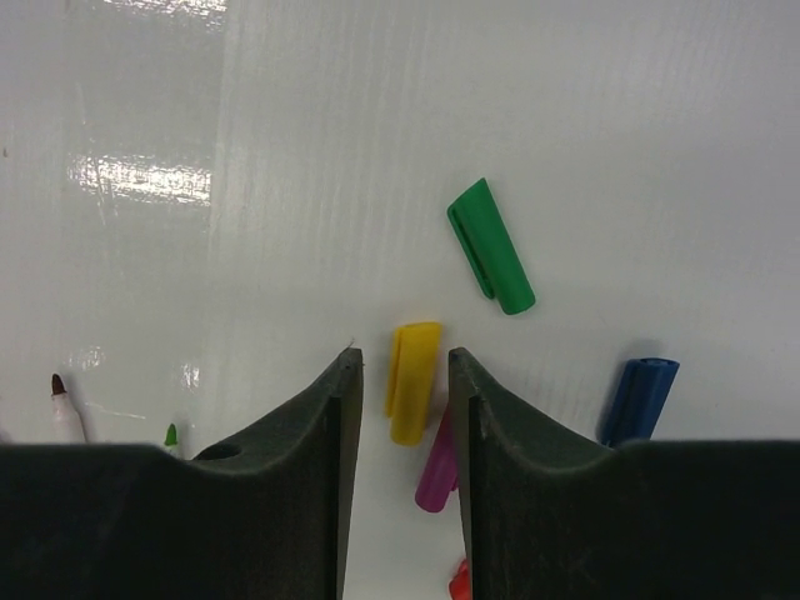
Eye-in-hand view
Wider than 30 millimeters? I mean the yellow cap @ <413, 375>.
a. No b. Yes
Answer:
a
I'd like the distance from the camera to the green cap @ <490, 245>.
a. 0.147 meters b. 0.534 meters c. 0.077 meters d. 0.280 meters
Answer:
a
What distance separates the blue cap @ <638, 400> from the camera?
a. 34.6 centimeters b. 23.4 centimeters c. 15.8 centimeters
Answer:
c
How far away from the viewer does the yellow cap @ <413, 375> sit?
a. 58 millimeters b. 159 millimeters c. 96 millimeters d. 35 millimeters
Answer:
b
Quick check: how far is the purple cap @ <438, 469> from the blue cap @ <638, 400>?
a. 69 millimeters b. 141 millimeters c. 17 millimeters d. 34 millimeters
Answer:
a
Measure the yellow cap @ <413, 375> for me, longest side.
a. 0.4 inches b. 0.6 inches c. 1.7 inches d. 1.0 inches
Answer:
c
